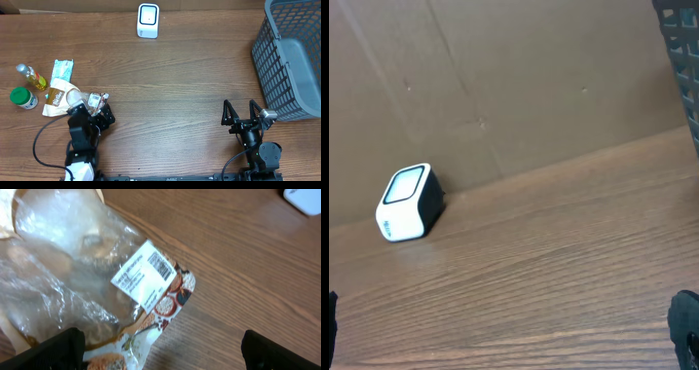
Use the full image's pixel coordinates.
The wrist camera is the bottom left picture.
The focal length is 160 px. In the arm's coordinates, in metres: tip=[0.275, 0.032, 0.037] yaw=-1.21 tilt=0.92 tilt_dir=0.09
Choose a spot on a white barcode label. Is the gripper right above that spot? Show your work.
White barcode label: at (146, 272)
Where the gripper would land: (146, 340)
Gap right in the picture ≈ -0.006 m
Gap up in the picture ≈ 0.050 m
Picture right, in the arm's axes = (cos(yaw), sin(yaw)) = (cos(-1.21), sin(-1.21)) = (0.353, -0.936)
Picture up, in the arm's axes = (-sin(yaw), cos(yaw)) = (0.936, 0.353)
Move = gap right × picture right + gap up × picture up = -0.006 × (0.353, -0.936) + 0.050 × (0.936, 0.353) = (0.045, 0.023) m
New position = tip + move = (0.275, 0.032) + (0.045, 0.023) = (0.320, 0.055) m
Length of the move = √(0.045² + 0.023²) = 0.051 m
Lined up (within 0.02 m)? 0.051 ≥ 0.02, so no
